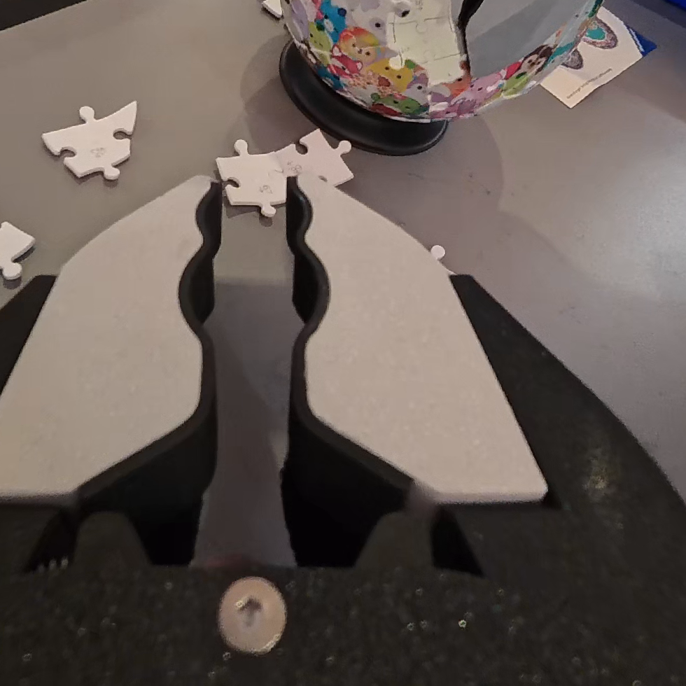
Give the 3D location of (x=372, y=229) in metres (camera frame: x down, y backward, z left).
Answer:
(-0.022, -0.105, -0.005)

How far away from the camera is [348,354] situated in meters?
0.08

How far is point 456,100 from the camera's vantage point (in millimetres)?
201

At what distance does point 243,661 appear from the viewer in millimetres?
52

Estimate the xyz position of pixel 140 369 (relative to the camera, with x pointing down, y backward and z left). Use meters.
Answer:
(0.003, -0.077, 0.028)

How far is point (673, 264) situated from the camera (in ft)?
0.98

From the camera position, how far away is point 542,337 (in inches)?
9.62

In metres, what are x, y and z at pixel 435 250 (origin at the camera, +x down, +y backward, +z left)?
(-0.041, -0.236, -0.037)

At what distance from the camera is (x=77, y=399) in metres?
0.07

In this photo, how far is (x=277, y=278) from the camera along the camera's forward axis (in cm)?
20.5

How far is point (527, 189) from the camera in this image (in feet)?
0.93

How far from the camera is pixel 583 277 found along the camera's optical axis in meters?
0.27
